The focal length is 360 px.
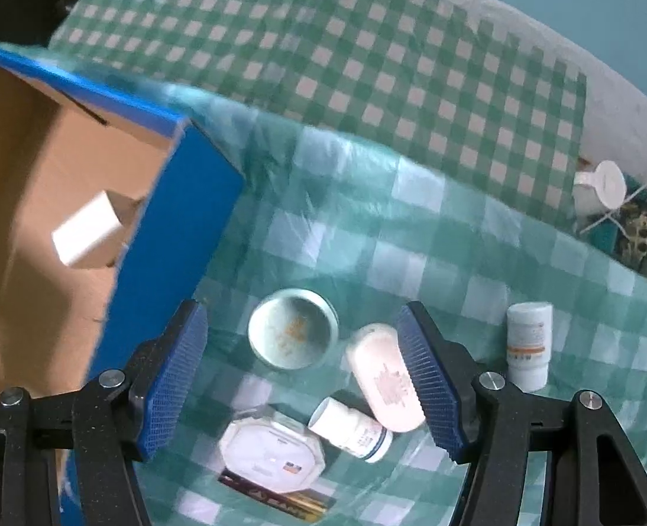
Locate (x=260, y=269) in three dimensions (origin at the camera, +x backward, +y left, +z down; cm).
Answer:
(-23.2, 4.0, 0.4)

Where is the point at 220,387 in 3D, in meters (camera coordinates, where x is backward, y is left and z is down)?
(-0.231, 0.068, 0.086)

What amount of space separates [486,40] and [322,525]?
30.33 inches

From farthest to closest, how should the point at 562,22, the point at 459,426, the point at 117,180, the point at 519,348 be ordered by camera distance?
the point at 562,22 > the point at 117,180 > the point at 519,348 > the point at 459,426

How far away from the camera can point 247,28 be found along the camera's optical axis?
1.860ft

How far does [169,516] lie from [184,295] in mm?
202

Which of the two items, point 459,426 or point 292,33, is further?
point 292,33

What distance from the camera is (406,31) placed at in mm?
560

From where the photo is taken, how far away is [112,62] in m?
0.566

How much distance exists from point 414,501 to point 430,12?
2.427 feet

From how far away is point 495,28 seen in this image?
1.799 feet

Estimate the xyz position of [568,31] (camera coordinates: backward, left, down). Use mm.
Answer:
(-477, -488, -420)

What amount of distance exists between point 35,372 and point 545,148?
2.601 ft

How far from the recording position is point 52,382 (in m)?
0.229

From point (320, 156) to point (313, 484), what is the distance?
0.765 ft

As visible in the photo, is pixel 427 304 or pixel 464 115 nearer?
pixel 427 304

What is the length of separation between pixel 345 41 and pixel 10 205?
0.572 m

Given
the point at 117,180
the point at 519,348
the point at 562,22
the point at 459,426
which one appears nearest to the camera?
the point at 459,426

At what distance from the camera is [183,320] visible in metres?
0.098

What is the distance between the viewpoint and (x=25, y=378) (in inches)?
8.99

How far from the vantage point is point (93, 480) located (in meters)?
0.047

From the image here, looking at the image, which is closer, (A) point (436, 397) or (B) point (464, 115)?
(A) point (436, 397)

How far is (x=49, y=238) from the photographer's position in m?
0.229
